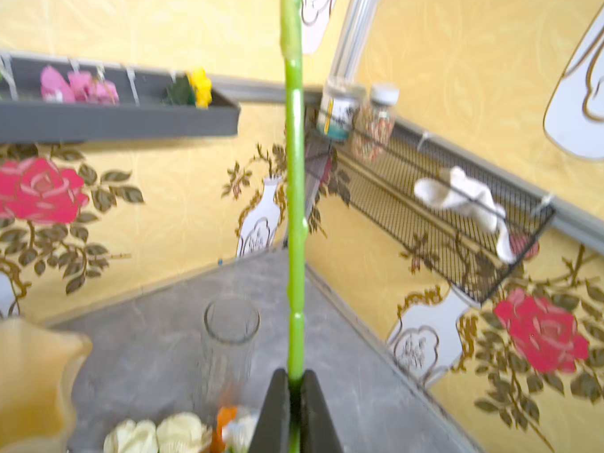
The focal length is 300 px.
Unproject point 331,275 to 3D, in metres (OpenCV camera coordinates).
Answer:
(0.079, 0.124, 0.823)

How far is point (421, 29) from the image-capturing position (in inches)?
21.30

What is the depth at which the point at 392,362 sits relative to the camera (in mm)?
676

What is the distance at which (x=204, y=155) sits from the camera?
565mm

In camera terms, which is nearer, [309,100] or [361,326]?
[309,100]

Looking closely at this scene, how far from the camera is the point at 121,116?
290 mm

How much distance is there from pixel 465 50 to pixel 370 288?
0.489 meters

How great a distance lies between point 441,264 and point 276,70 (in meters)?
0.479

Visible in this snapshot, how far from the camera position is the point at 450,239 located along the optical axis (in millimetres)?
578

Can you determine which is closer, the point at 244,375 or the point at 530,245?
the point at 530,245

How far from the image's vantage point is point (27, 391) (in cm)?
28.9

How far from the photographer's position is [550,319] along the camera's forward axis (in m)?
0.491

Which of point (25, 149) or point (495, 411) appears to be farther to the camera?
point (495, 411)

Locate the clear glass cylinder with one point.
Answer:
(229, 337)

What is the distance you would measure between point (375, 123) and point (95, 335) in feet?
1.950

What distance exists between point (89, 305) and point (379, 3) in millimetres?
787

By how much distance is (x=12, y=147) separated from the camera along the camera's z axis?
365 millimetres

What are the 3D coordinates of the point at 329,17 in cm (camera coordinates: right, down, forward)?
(5.4, -39.0, 58.4)
